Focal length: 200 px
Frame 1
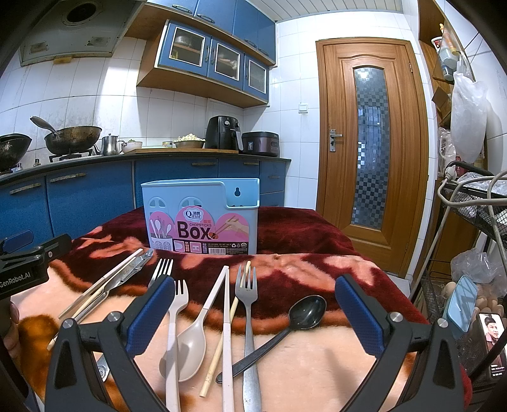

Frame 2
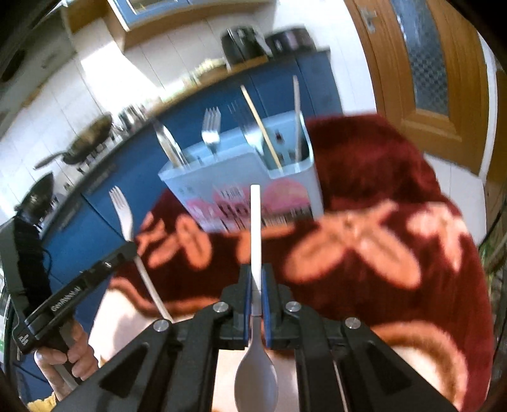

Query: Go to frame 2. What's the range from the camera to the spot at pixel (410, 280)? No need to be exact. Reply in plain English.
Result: The camera is separated from the spot at pixel (410, 280) by 126 mm.
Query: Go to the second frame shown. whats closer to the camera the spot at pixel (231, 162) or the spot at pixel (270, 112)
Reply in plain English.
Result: Comparing how far the spot at pixel (231, 162) and the spot at pixel (270, 112) are from the camera, the nearer is the spot at pixel (231, 162).
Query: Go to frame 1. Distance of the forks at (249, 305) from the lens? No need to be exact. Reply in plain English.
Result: The depth of the forks at (249, 305) is 171 mm.
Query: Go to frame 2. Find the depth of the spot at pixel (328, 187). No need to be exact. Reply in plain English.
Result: The spot at pixel (328, 187) lies at roughly 260 mm from the camera.
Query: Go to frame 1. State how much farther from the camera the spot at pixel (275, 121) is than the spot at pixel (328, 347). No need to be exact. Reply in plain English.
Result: The depth of the spot at pixel (275, 121) minus the depth of the spot at pixel (328, 347) comes out to 1442 mm.
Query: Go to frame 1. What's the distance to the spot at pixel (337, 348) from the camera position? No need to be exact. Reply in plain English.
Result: The camera depth at the spot at pixel (337, 348) is 118 mm.
